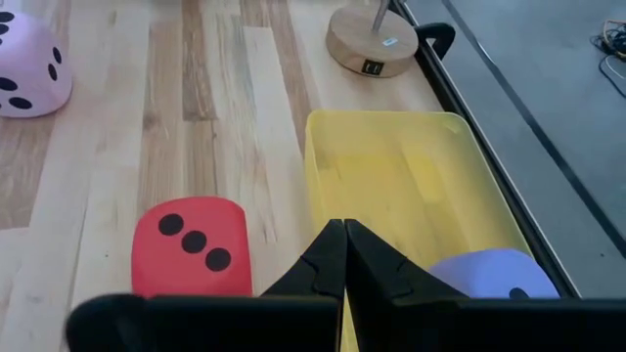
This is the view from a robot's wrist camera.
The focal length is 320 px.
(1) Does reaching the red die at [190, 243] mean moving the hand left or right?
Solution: left
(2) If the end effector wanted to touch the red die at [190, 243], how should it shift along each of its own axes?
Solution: left 9.7 cm / down 6.6 cm / forward 9.6 cm
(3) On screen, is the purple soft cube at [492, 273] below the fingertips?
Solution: yes
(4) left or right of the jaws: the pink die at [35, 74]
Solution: left
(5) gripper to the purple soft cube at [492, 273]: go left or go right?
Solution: right
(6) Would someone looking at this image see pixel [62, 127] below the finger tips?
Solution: no
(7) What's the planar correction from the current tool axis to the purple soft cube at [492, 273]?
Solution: right 13.0 cm / down 10.4 cm
